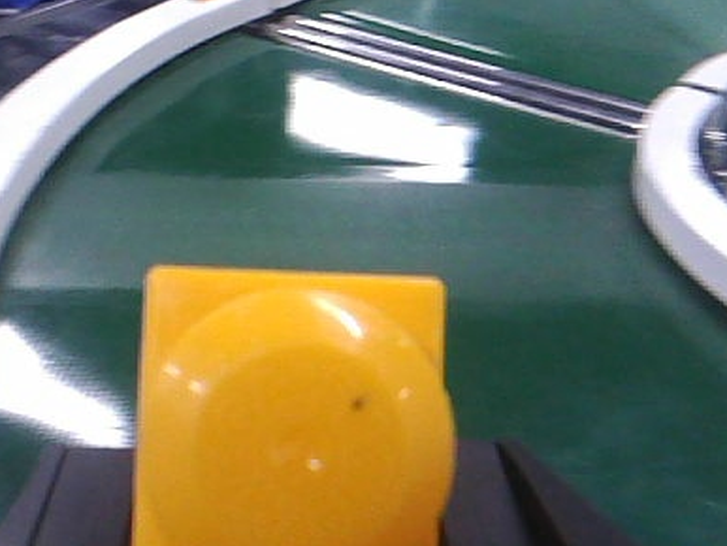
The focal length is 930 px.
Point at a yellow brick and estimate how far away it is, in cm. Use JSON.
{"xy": [292, 482], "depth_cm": 9.1}
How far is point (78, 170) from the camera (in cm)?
81.6
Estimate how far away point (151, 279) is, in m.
0.110
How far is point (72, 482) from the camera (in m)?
0.106
